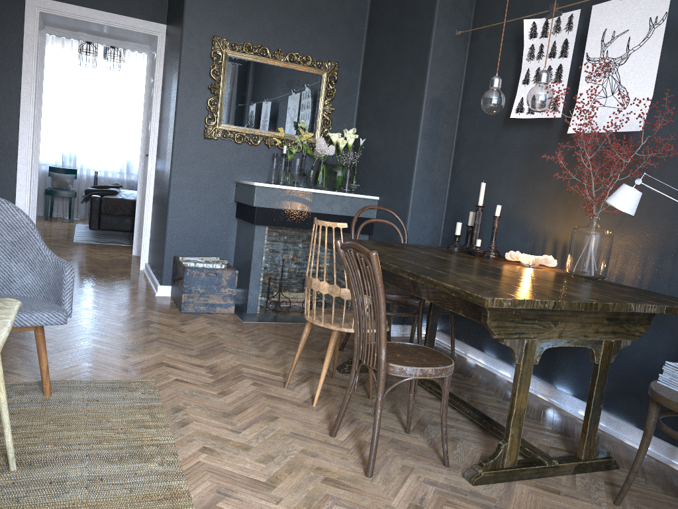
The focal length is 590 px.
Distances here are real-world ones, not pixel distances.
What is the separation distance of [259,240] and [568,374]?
2.29 meters

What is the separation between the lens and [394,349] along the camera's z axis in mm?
2324

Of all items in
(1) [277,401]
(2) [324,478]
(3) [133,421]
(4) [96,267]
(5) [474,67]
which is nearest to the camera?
(2) [324,478]

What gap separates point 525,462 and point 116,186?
6725mm

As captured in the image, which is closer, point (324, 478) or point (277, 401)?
point (324, 478)

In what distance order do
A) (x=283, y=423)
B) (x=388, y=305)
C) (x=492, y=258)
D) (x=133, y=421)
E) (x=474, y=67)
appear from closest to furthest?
(x=133, y=421), (x=283, y=423), (x=492, y=258), (x=474, y=67), (x=388, y=305)

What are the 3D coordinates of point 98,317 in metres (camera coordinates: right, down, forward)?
(-1.55, 0.34, 3.78)

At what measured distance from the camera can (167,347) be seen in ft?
10.9

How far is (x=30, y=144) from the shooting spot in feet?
16.7

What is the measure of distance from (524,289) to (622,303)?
335 millimetres

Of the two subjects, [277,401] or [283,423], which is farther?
[277,401]

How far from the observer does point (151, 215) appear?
554 centimetres

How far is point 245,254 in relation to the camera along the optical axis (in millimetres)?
4479

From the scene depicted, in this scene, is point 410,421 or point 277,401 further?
point 277,401

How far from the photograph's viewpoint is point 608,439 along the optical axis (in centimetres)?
274

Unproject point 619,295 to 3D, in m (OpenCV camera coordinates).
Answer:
(1.08, 0.12, 2.26)

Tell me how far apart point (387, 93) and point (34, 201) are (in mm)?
3856

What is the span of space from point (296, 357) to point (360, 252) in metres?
0.99

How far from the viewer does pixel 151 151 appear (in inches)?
216

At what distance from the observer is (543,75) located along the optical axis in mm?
2495

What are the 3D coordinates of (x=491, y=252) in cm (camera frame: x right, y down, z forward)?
(85, -6, 327)

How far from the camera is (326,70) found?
15.9 ft

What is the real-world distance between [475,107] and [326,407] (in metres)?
2.38
